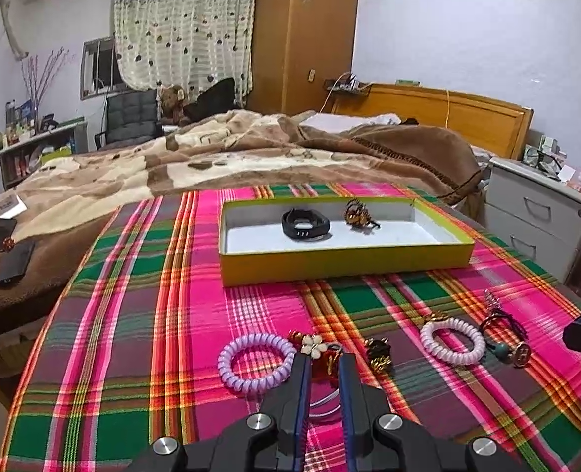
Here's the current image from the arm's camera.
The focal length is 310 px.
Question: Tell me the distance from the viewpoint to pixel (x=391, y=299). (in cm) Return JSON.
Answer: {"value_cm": 26}

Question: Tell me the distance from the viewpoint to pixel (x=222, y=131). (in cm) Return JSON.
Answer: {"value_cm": 141}

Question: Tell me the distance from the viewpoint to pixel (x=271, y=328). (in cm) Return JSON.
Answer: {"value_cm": 23}

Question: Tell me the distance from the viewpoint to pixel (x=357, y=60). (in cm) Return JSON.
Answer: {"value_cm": 205}

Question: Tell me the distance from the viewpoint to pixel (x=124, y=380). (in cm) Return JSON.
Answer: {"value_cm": 17}

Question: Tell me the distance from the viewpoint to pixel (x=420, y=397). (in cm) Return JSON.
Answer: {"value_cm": 16}

